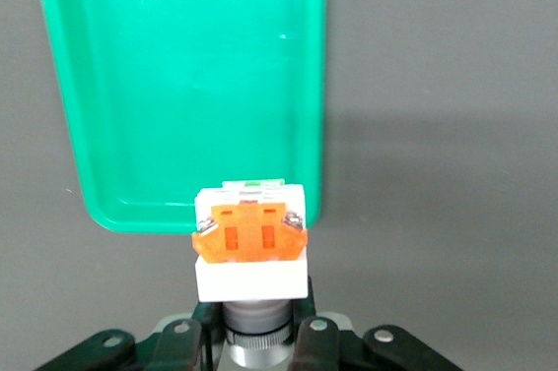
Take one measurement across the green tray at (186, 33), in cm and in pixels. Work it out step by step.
Physical size ≈ 26.9 cm
Edges: (59, 81), (322, 81)
Size in the image = 322 - 59 = 263 px
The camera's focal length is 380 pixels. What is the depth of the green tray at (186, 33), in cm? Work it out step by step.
Distance from the camera = focal length * physical size / size in the image = 380 * 26.9 / 263 = 38.9 cm
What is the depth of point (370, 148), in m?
0.424
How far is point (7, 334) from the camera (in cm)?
55.0
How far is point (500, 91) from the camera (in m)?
0.395
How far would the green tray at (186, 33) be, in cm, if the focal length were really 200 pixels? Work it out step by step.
Distance from the camera = focal length * physical size / size in the image = 200 * 26.9 / 263 = 20.5 cm
